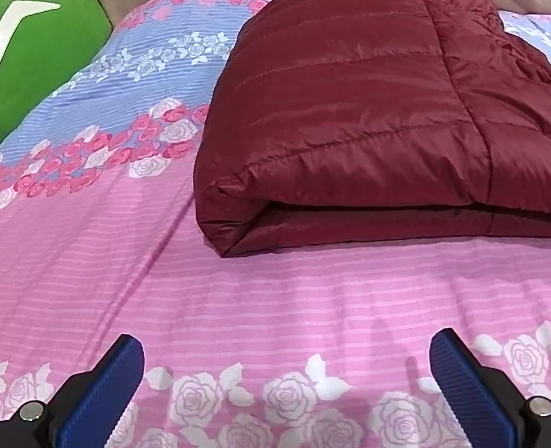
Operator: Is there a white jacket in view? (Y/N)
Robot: N
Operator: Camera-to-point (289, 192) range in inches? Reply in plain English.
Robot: In this image, the depth of point (289, 192) is roughly 6.2 inches.
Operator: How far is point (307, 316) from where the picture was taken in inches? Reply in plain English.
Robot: The distance from the camera to point (307, 316) comes out to 6.1 inches.
